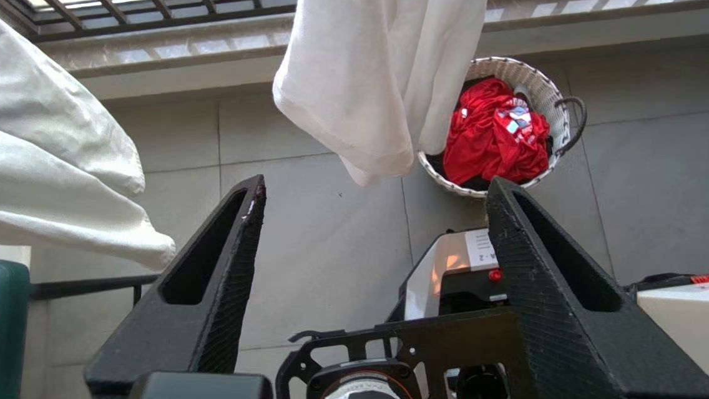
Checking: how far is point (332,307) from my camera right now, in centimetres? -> 118.6 centimetres
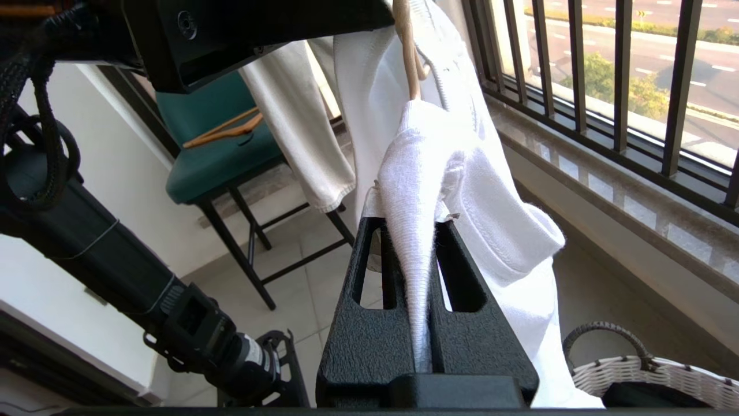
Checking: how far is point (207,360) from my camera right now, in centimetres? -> 50.2 centimetres
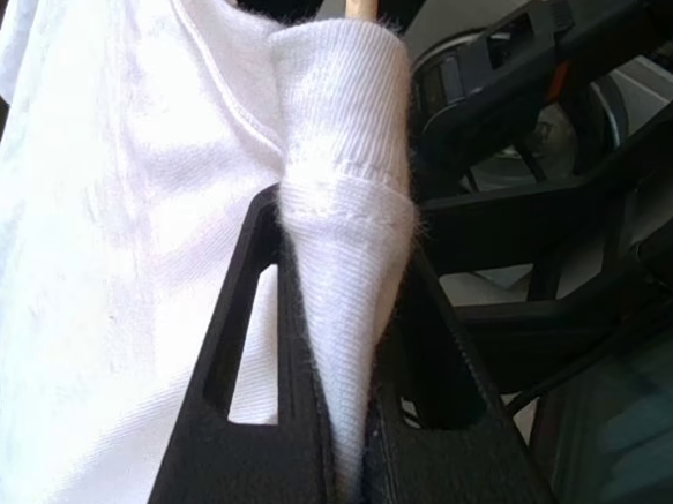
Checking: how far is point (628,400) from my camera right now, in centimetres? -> 194.5 centimetres
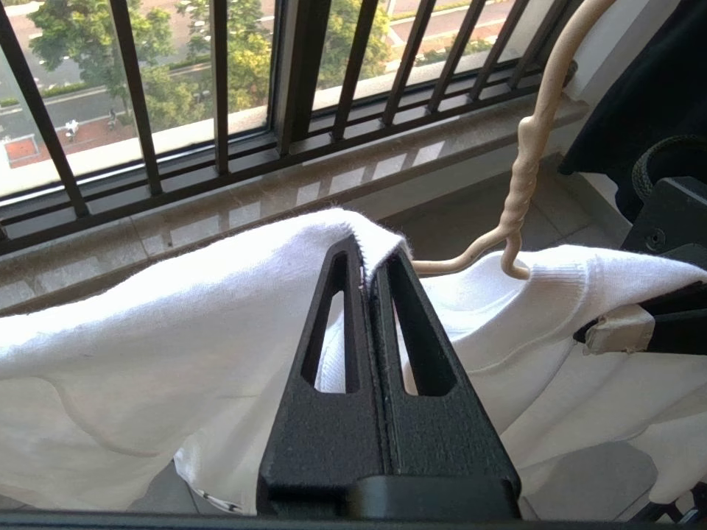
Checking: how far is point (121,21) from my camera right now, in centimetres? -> 57.7 centimetres
